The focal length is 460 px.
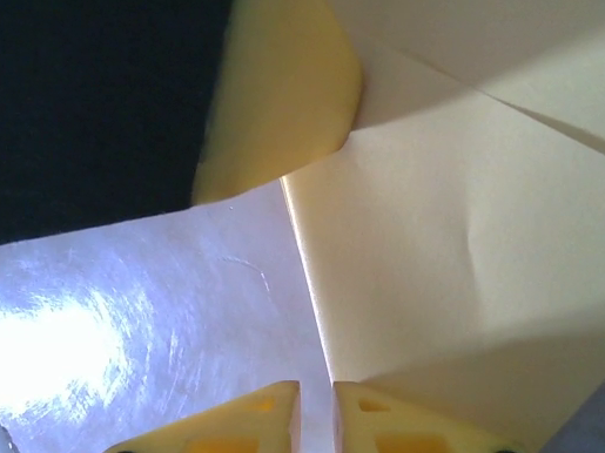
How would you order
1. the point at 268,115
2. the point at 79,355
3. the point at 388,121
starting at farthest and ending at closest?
the point at 79,355, the point at 388,121, the point at 268,115

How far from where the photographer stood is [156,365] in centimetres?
13.5

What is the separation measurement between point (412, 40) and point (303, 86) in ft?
0.09

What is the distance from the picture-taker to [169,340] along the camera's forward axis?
0.429 feet

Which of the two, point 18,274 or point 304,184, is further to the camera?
point 18,274

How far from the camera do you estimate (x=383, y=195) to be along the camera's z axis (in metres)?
0.09

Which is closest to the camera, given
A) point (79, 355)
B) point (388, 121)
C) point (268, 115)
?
point (268, 115)

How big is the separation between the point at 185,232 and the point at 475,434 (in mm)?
83

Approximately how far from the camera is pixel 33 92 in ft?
0.16

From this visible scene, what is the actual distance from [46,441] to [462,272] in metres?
0.19

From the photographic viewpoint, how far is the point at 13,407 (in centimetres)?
20.1

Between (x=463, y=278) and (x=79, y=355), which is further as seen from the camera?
(x=79, y=355)

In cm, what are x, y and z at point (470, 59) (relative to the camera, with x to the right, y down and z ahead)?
(2.8, -2.7, 7.5)

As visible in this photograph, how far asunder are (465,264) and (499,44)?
0.119 feet

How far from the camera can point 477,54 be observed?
0.243 feet

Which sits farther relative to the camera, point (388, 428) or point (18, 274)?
point (18, 274)

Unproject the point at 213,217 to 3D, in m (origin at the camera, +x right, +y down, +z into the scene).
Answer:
(-0.022, -0.002, 0.114)

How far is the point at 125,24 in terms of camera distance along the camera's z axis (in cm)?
5.0

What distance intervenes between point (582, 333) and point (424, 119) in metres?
0.04

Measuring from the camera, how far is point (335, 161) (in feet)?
0.30

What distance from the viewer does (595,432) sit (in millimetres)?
70

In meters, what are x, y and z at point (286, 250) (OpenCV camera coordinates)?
(-0.004, 0.005, 0.102)
